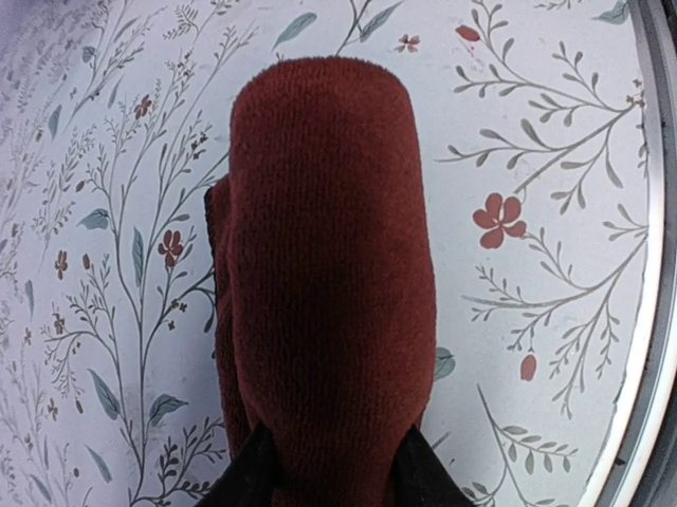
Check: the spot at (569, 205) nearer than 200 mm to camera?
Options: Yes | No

Yes

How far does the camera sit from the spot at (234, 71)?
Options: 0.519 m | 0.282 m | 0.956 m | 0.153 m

0.153 m

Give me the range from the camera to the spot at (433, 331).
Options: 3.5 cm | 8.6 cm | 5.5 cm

8.6 cm

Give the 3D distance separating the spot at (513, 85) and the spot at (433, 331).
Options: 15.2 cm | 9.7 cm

9.7 cm

